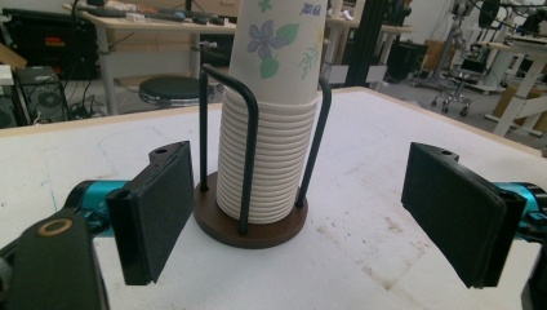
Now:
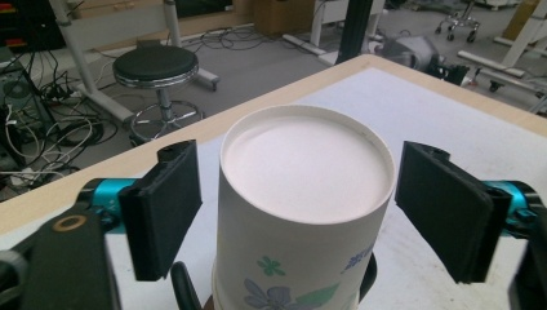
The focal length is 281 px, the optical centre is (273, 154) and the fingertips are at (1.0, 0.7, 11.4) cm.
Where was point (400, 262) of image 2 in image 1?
[366, 186]
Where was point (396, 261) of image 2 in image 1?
[363, 185]
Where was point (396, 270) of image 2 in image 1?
[362, 190]
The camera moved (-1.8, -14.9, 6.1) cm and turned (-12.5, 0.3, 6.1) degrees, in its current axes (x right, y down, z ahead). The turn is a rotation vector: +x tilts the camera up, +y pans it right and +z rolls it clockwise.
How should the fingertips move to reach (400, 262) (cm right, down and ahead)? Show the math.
Match in image 1: (366, 186)
Lens distortion: small
Without the rotation = (366, 186) rotated by (12.5, -0.3, -6.1) degrees = (364, 115)
Disparity in y = 115 − 262 = -147 px
Pixels from centre = 115 − 154 = -39 px
Depth = (focal length × move down − pixels from centre × move ahead) / disparity = (281 × (-14.9) − (-39) × 6.1) / (-147) = (-4186.9 − (-237.9)) / (-147) = -3949 / (-147) = 26.9 cm
Right of the camera = (x − centre x) × depth / focal length = (400 − 273) × 26.9 / 281 = 12.2 cm
Down from the camera = (y − centre y) × depth / focal length = (262 − 154) × 26.9 / 281 = 10.3 cm
From the fingertips = (right, down, depth) − fingertips = (12.2, 10.3, 26.9) − (1.0, 0.7, 11.4) = (11.2, 9.6, 15.5) cm
Would closing now pinch that exact spot? no
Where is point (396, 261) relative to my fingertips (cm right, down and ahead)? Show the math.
Match in image 1: (363, 185)
Lens distortion: small
Without the rotation = (363, 185) rotated by (12.5, -0.3, -6.1) degrees = (361, 114)
Disparity in y = 114 − 261 = -147 px
Pixels from centre = 114 − 154 = -40 px
Depth = (focal length × move down − pixels from centre × move ahead) / disparity = (281 × (-14.9) − (-40) × 6.1) / (-147) = (-4186.9 − (-244)) / (-147) = -3942.9 / (-147) = 26.8 cm
Right of the camera = (x − centre x) × depth / focal length = (396 − 273) × 26.8 / 281 = 11.7 cm
Down from the camera = (y − centre y) × depth / focal length = (261 − 154) × 26.8 / 281 = 10.2 cm
From the fingertips = (right, down, depth) − fingertips = (11.7, 10.2, 26.8) − (1.0, 0.7, 11.4) = (10.7, 9.5, 15.4) cm
Would closing now pinch that exact spot? no
